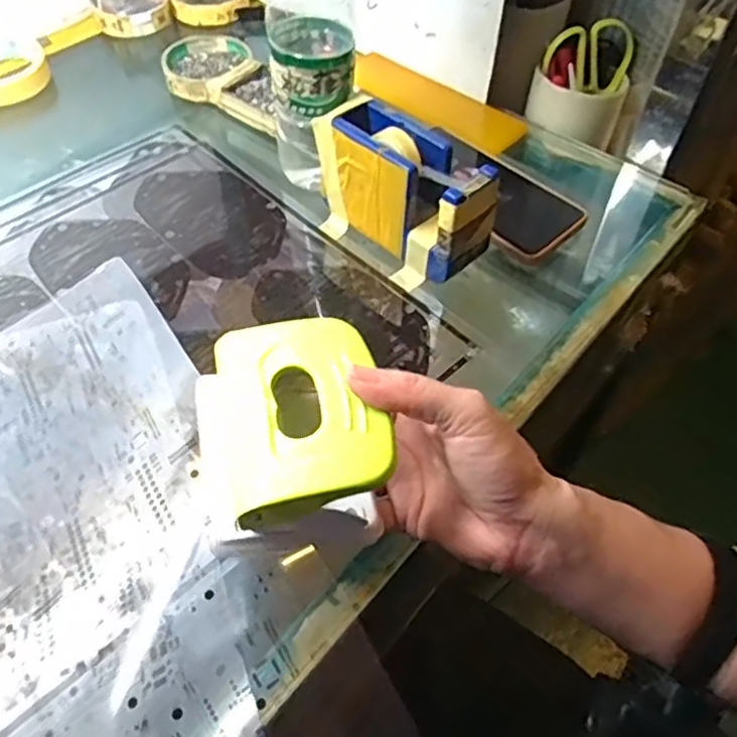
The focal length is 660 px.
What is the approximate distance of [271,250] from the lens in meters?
0.506

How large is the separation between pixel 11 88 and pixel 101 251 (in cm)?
28.7

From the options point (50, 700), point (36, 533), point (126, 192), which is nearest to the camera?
point (50, 700)

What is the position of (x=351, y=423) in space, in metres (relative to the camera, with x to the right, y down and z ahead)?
(-0.007, 0.024, 0.288)

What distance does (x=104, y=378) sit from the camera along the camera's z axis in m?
0.381

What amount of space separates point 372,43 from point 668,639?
59.8 cm

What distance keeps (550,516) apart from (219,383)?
16.9 centimetres

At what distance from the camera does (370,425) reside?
28.8cm

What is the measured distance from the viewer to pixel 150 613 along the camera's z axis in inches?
12.38

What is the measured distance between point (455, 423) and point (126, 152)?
1.429ft

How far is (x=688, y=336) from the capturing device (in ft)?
5.136

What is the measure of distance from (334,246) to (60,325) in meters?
0.203

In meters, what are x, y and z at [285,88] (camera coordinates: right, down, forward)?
(-0.060, -0.203, 0.480)

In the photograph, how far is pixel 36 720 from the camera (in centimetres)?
29.7

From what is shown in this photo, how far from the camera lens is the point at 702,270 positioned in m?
1.005

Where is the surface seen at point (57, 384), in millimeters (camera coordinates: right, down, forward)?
(-186, 9, 397)

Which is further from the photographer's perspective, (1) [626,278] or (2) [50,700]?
(1) [626,278]

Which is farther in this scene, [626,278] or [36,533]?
[626,278]

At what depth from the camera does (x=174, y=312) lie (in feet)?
1.527

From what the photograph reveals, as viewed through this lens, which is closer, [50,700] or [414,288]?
[50,700]

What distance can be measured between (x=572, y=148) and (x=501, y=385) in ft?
0.892

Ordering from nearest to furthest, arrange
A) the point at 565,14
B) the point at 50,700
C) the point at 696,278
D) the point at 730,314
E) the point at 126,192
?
the point at 50,700, the point at 126,192, the point at 565,14, the point at 696,278, the point at 730,314

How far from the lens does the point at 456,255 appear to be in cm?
46.0
